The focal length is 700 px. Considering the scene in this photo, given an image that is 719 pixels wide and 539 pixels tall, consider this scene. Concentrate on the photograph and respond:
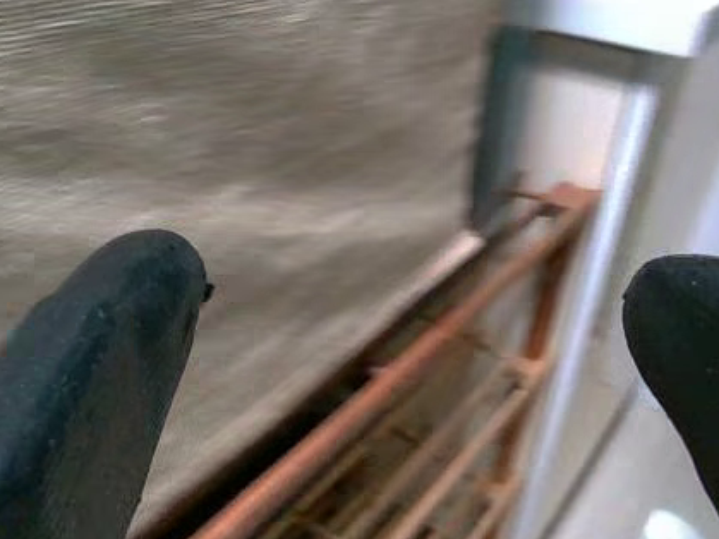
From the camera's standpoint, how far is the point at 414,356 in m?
0.392

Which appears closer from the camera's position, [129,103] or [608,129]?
[129,103]

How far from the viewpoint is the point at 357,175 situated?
296 millimetres

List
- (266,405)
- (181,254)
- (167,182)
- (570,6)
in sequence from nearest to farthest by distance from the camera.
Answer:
(181,254), (167,182), (266,405), (570,6)

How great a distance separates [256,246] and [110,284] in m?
0.181

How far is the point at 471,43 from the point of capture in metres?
0.339

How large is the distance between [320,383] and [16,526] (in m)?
0.286

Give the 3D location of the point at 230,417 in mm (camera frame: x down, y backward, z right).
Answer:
(60, -284, -53)

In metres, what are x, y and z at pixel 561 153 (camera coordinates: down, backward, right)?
(-0.099, -0.581, 0.173)

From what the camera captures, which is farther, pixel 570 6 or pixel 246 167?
pixel 570 6

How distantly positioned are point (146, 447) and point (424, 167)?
0.277 metres

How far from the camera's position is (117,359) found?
2.79 inches

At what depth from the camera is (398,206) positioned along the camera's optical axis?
0.338 meters

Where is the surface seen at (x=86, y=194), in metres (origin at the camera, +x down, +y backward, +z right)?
(-0.021, -0.192, -0.077)

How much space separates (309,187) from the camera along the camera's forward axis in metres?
0.271

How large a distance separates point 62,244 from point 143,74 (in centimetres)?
5.3

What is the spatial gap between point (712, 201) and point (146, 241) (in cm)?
103.9

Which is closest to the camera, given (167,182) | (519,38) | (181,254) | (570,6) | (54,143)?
(181,254)

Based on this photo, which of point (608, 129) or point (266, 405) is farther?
point (608, 129)

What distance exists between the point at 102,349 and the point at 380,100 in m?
0.235

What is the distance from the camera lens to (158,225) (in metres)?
0.215

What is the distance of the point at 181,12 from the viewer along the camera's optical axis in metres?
0.190

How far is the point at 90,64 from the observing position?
17.6 cm
